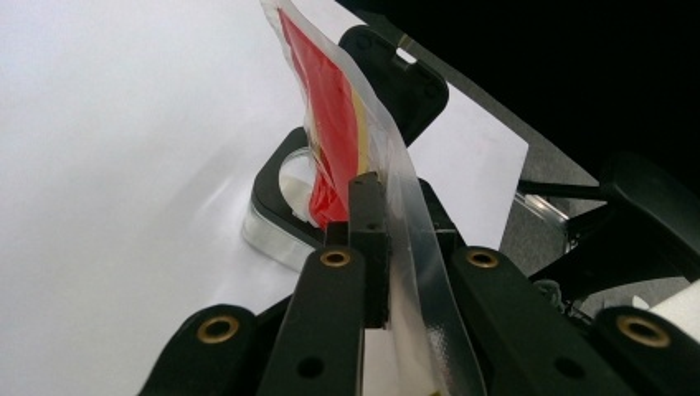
| camera range to the point at (411,15) | 1038 mm |
| camera range to the point at (385,51) | 202 mm |
| camera range to the point at (182,66) | 329 mm |
| camera range to the point at (256,33) | 377 mm |
